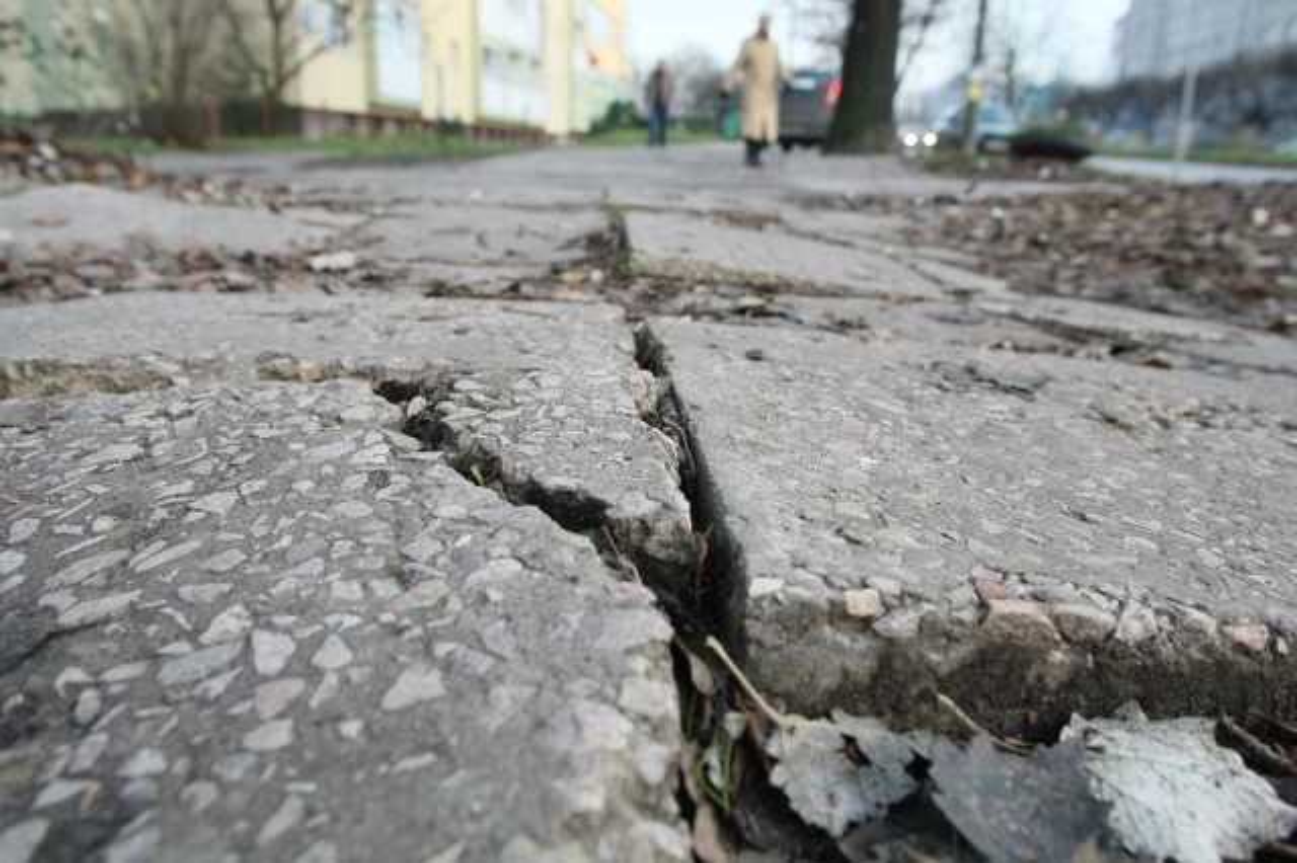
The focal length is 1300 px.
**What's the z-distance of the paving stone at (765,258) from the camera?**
1.54 metres

